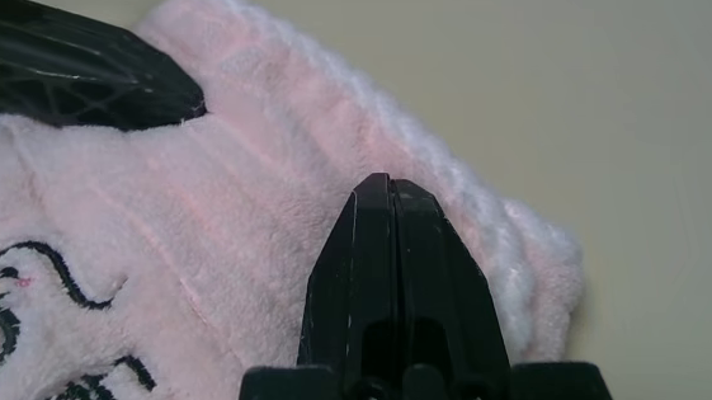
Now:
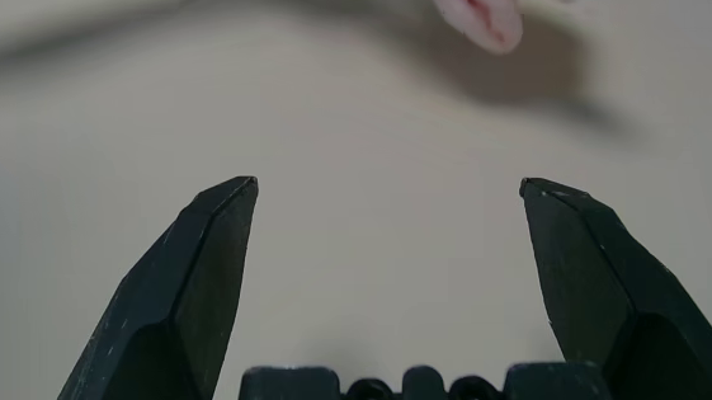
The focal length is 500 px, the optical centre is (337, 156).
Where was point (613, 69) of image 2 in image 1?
[451, 4]
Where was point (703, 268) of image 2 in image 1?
[659, 299]
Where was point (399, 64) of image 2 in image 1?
hidden
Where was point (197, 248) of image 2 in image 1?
on the gripper
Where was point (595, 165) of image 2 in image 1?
[473, 164]
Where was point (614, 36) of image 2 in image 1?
out of view
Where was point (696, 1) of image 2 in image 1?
out of view
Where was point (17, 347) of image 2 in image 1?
out of view
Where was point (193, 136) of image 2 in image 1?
out of view
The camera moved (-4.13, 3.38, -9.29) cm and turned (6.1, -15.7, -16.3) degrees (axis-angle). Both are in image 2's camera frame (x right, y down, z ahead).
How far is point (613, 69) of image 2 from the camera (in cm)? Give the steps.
In image 1: (451, 4)
Lens distortion: small
Corrected for the turn = (451, 4) rotated by (-6.1, 15.7, 16.3) degrees = (638, 108)
Parallax in y = 108 - 69 = 39 px
Pixels from centre = 108 - 156 = -48 px
Depth = (focal length * move down - pixels from centre * move ahead) / parallax = (500 * 3.38 - (-48) * (-9.29)) / 39 = (1690 - 445.92) / 39 = 1244.08 / 39 = 31.9 cm
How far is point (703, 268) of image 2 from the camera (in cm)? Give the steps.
In image 1: (659, 299)
Lens distortion: small
Corrected for the turn = (659, 299) rotated by (-6.1, 15.7, 16.3) degrees = (840, 541)
Parallax in y = 541 - 268 = 273 px
Pixels from centre = 541 - 156 = 385 px
Depth = (focal length * move down - pixels from centre * move ahead) / parallax = (500 * 3.38 - 385 * (-9.29)) / 273 = (1690 - (-3576.65)) / 273 = 5266.65 / 273 = 19.3 cm
